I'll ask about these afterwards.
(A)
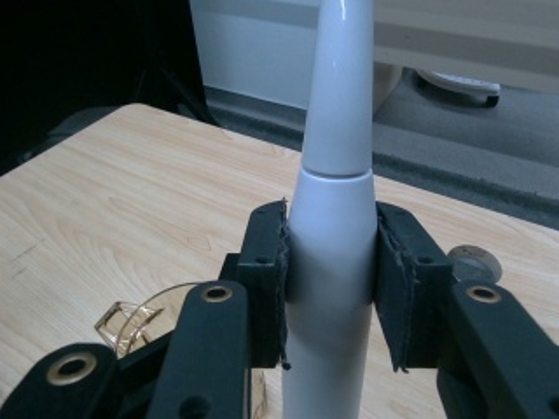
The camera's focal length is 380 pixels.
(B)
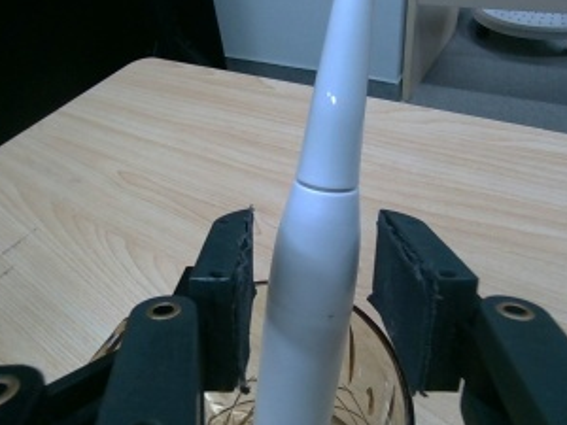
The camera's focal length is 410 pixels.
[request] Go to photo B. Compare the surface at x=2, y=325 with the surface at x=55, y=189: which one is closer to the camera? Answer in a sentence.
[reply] Looking at the surface at x=2, y=325 and the surface at x=55, y=189, what sits nearer the lens is the surface at x=2, y=325.
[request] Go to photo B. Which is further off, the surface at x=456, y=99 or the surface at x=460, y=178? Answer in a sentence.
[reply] Of the surface at x=456, y=99 and the surface at x=460, y=178, the more distant from the viewpoint is the surface at x=456, y=99.
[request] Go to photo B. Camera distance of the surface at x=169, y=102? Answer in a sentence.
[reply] Looking through the camera, the surface at x=169, y=102 is about 42.7 cm away.
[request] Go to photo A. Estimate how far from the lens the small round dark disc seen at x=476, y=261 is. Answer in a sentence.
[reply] The camera is separated from the small round dark disc seen at x=476, y=261 by 35.8 cm.
